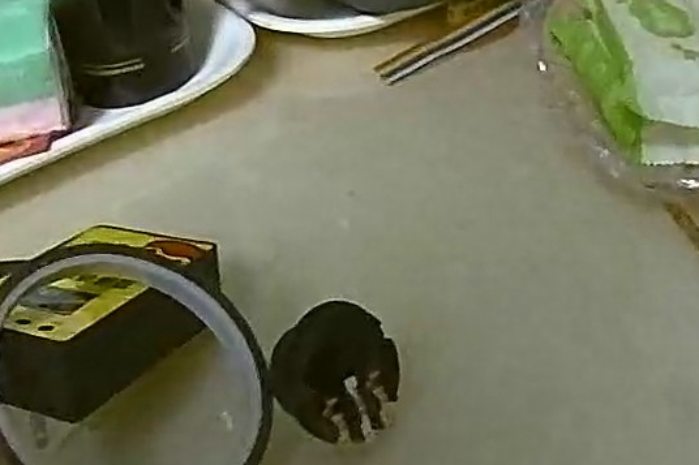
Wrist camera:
**in this photo, which way does the small black plug have to slide to end up at the white tray at pixel (211, 52): right or left?**
left

**Vertically in the frame, which direction is the small black plug from the white tray at pixel (211, 52): down or up?**
down

**Moving the white tray at pixel (211, 52) so it sits at the small black plug: farther from the camera, or closer to the camera?**
closer

**Does the small black plug measure under 1 in across? Yes or no?**
No

